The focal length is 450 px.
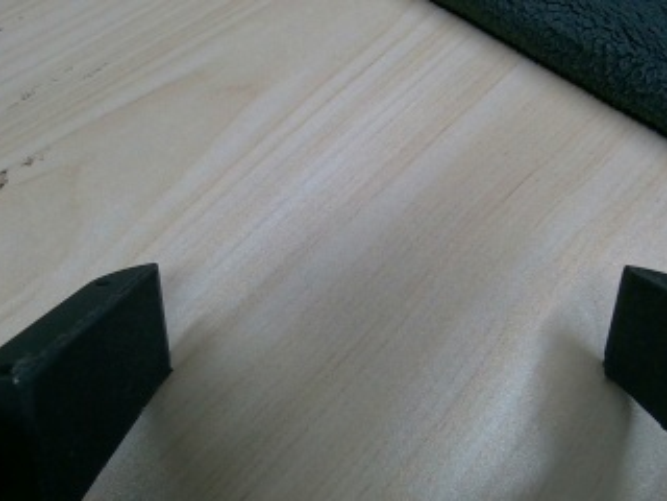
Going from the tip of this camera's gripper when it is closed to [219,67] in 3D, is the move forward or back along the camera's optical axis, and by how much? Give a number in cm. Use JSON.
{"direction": "forward", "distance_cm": 2.5}

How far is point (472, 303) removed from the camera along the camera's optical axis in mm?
103

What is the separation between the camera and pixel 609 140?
0.122 meters

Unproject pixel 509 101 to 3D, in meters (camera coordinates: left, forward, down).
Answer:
(-0.051, 0.130, -0.043)

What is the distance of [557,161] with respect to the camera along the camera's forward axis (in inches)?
4.72

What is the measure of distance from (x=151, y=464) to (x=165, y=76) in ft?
0.350

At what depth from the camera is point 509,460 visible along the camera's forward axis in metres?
0.088

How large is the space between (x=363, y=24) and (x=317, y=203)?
70mm

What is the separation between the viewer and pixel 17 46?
0.144 metres

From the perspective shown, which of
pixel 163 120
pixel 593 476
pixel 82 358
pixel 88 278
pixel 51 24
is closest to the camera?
pixel 82 358

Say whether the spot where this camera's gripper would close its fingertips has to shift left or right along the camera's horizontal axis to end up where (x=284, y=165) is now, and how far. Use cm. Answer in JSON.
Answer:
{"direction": "left", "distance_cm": 2.6}

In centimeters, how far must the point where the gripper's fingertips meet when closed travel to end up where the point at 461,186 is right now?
3.2

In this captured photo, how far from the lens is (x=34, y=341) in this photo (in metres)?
0.060

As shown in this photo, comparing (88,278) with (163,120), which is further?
(163,120)

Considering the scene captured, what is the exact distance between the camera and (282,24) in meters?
0.147

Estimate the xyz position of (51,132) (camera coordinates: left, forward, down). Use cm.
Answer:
(7.9, 12.8, -3.3)

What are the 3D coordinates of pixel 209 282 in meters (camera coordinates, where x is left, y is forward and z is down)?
(0.029, 0.107, 0.008)

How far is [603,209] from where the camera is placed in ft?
0.370

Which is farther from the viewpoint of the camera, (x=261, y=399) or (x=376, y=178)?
(x=376, y=178)

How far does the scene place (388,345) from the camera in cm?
9.9

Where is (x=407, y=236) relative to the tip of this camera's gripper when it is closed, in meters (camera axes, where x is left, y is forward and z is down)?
(-0.005, -0.003, -0.011)

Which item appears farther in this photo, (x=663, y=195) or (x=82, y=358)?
(x=663, y=195)

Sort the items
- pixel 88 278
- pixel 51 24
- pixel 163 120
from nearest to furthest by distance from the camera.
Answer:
1. pixel 88 278
2. pixel 163 120
3. pixel 51 24

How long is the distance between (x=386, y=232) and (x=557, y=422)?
0.055m

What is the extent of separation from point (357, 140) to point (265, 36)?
2.01 inches

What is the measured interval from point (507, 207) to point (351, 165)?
0.137 ft
